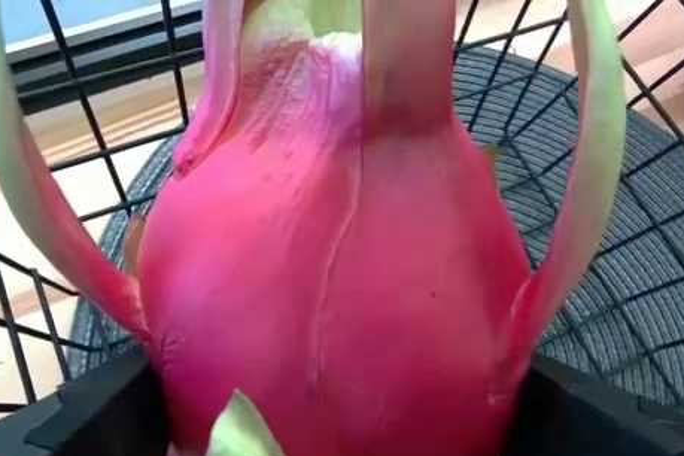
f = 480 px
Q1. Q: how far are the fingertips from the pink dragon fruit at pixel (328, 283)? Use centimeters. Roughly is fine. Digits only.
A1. 4

